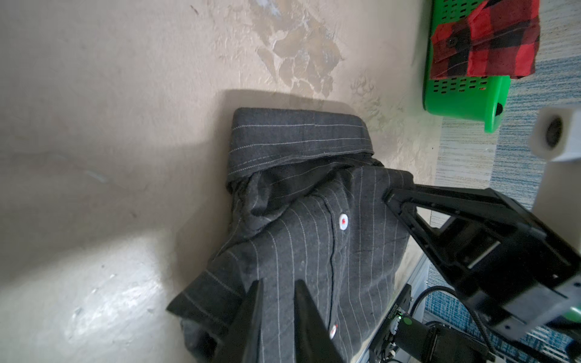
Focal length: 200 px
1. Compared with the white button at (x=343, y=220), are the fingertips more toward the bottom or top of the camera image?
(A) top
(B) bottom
B
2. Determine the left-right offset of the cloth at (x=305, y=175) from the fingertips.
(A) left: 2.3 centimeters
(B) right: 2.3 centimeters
B
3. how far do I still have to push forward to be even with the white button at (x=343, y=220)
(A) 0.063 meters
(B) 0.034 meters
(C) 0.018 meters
A
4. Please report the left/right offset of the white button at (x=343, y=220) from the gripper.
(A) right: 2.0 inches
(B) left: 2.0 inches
A
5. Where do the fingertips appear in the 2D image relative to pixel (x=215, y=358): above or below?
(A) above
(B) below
A
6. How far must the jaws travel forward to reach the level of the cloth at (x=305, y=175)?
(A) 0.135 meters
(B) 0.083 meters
B
